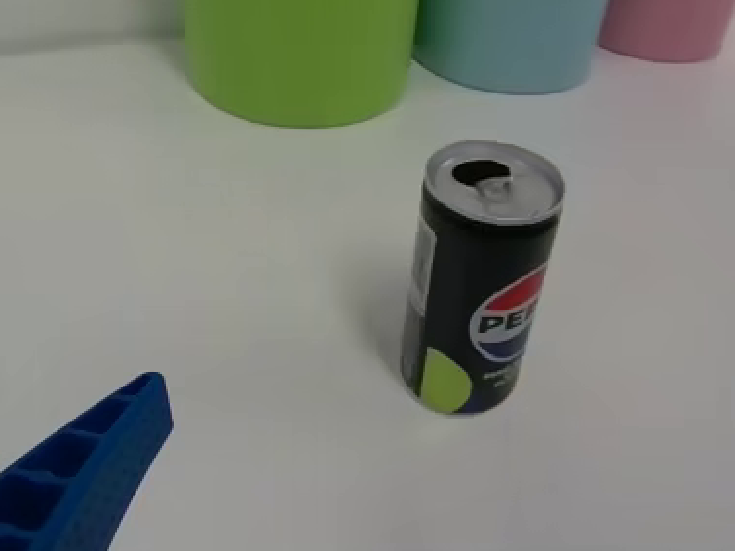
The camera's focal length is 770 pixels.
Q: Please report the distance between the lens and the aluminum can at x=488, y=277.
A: Approximately 27.3 cm.
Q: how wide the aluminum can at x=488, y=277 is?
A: Around 5.0 cm across.
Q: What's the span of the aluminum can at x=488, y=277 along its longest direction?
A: I'd guess 11.2 cm.
